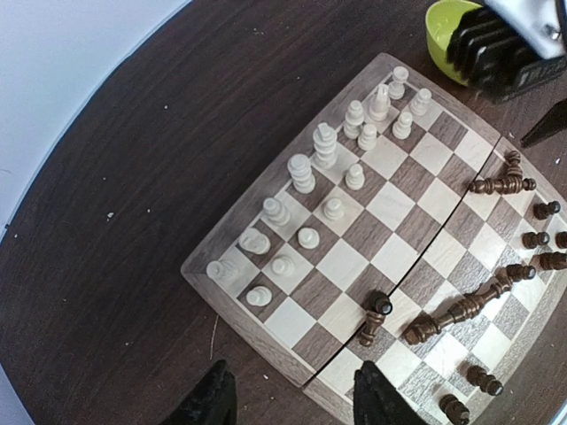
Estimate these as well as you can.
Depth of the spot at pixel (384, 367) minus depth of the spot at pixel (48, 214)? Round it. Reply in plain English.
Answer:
Roughly -10 centimeters.
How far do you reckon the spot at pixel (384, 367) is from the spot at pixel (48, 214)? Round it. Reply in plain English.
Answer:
About 43 centimeters apart.
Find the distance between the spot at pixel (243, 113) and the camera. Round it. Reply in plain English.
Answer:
About 29 centimeters.
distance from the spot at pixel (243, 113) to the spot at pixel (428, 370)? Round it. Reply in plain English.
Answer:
It comes to 29 centimeters.
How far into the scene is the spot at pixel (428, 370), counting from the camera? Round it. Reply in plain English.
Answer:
20 centimeters.
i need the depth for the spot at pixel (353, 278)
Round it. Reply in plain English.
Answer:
It's about 22 centimeters away.
